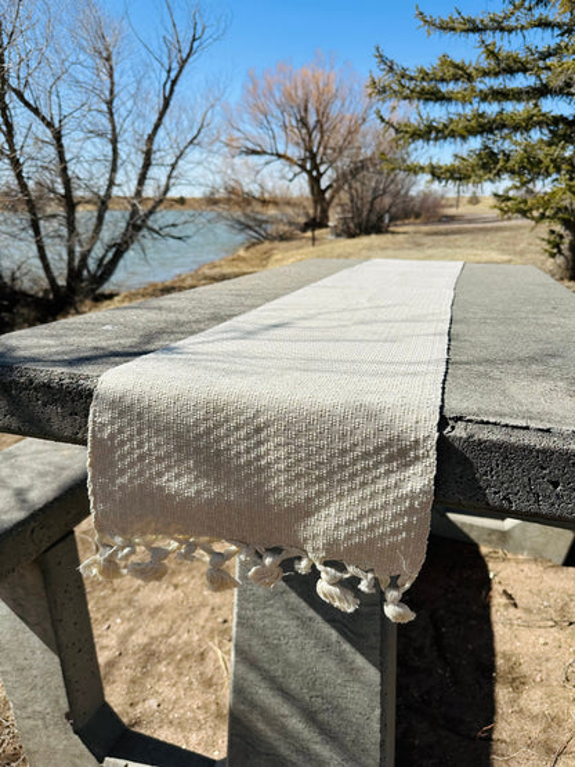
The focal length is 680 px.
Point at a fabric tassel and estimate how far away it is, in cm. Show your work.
Pixel: (335, 590)
Edge pixels: (319, 567), (353, 611)
Span in pixels = √((353 - 319)² + (611 - 567)²) = 56 px
True span ≈ 5.3 cm
Distance from the camera = focal length · true span / span in pixels = 680 · 5.3 / 56 = 64.4 cm
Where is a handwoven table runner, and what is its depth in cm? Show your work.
Pixel: (282, 440)
Edge pixels: (83, 567), (445, 351)
Span in pixels = √((445 - 83)² + (567 - 351)²) = 422 px
True span ≈ 42.2 cm
Distance from the camera = focal length · true span / span in pixels = 680 · 42.2 / 422 = 68.0 cm
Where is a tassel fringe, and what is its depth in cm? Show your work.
Pixel: (259, 572)
Edge pixels: (85, 561), (405, 589)
Span in pixels = √((405 - 85)² + (589 - 561)²) = 321 px
True span ≈ 33.3 cm
Distance from the camera = focal length · true span / span in pixels = 680 · 33.3 / 321 = 70.5 cm
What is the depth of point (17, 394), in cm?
76.5
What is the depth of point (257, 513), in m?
0.671
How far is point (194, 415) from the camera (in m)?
0.657
